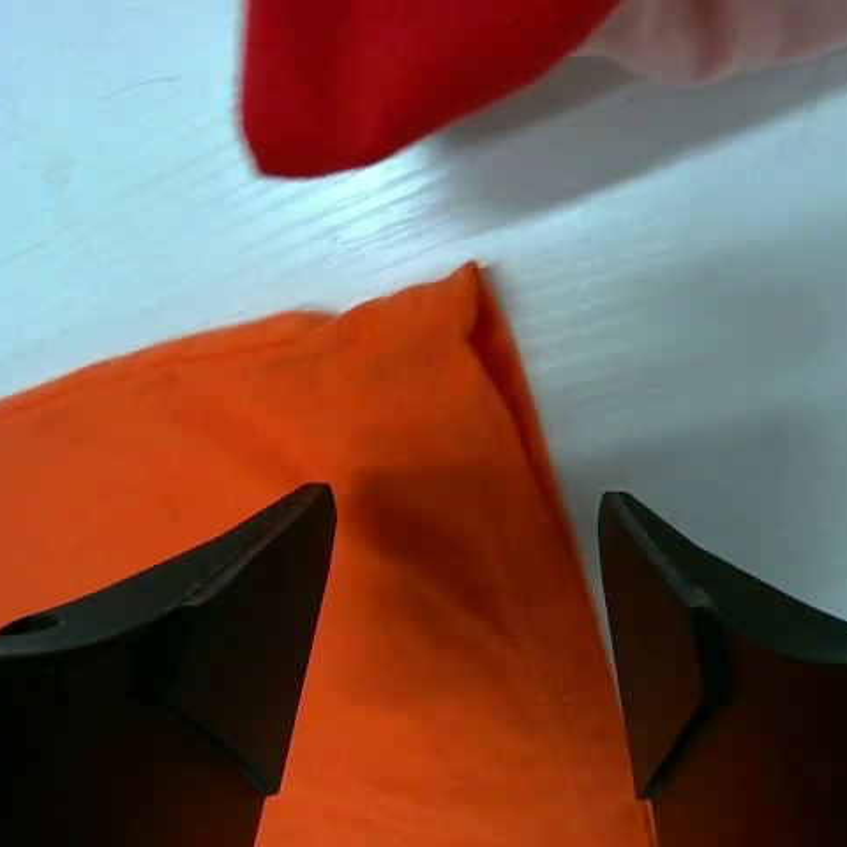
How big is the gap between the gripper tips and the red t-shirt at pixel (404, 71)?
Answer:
Roughly 90 mm
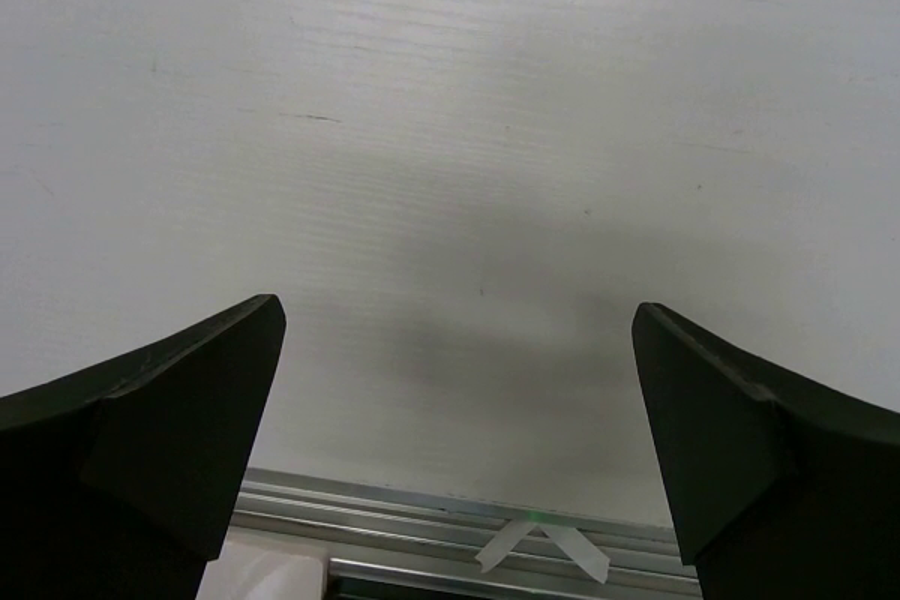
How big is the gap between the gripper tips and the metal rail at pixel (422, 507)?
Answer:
Roughly 160 mm
